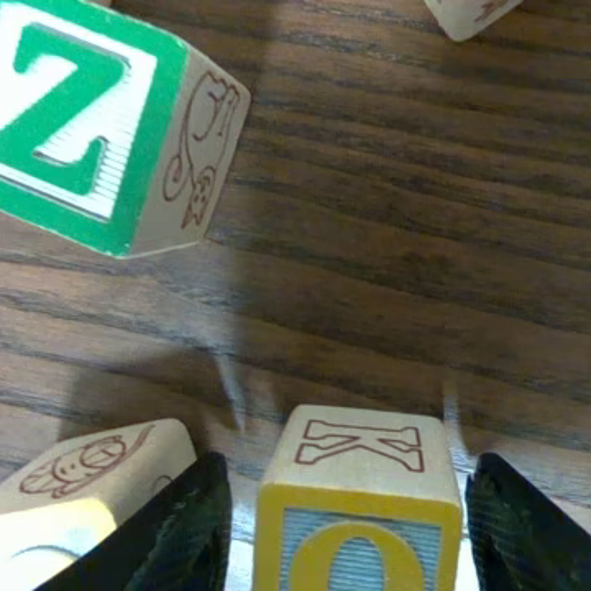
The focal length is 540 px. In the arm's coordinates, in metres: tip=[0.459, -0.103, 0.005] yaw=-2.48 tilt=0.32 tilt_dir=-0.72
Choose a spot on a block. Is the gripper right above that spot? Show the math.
Block: at (360, 514)
Spot straight below the gripper: (338, 484)
Error right in the picture ≈ 0.004 m
Error up in the picture ≈ 0.006 m, ignoring height (the point only appears below the landing spot because of the viewpoint)
Picture right, in the arm's axes = (cos(yaw), sin(yaw)) = (cos(-2.48), sin(-2.48)) = (-0.789, -0.614)
Picture up, in the arm's axes = (-sin(yaw), cos(yaw)) = (0.614, -0.789)
Move = error right × picture right + error up × picture up = 0.004 × (-0.789, -0.614) + 0.006 × (0.614, -0.789) = (0.001, -0.007) m
New position = tip + move = (0.459, -0.103) + (0.001, -0.007) = (0.460, -0.110) m
Distance to move = √(0.001² + (-0.007)²) = 0.007 m
Lined up (within 0.02 m)? 0.007 < 0.02, so yes
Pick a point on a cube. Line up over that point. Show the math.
Cube: at (97, 114)
Spot straight below the gripper: (338, 484)
Error right in the picture ≈ -0.031 m
Error up in the picture ≈ 0.060 m
Picture right, in the arm's axes = (cos(yaw), sin(yaw)) = (cos(-2.48), sin(-2.48)) = (-0.789, -0.614)
Picture up, in the arm's axes = (-sin(yaw), cos(yaw)) = (0.614, -0.789)
Move = error right × picture right + error up × picture up = -0.031 × (-0.789, -0.614) + 0.060 × (0.614, -0.789) = (0.061, -0.028) m
New position = tip + move = (0.459, -0.103) + (0.061, -0.028) = (0.520, -0.131) m
Distance to move = √(0.061² + (-0.028)²) = 0.067 m
Lined up already (within 0.02 m)? 0.067 ≥ 0.02, so no
